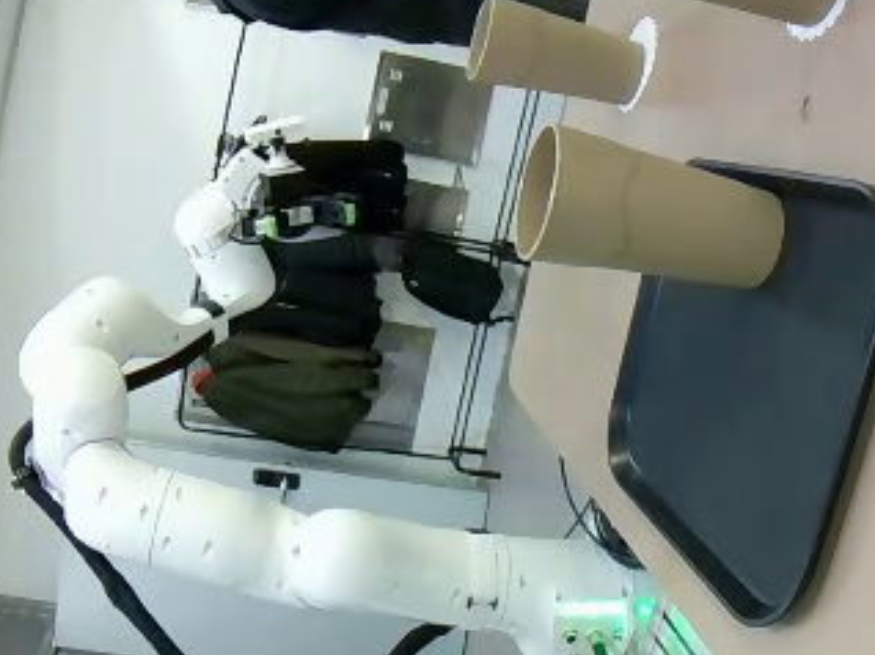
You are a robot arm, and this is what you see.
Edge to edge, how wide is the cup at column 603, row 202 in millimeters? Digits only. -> 69
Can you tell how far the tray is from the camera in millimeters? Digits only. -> 648
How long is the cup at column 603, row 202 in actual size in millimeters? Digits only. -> 170
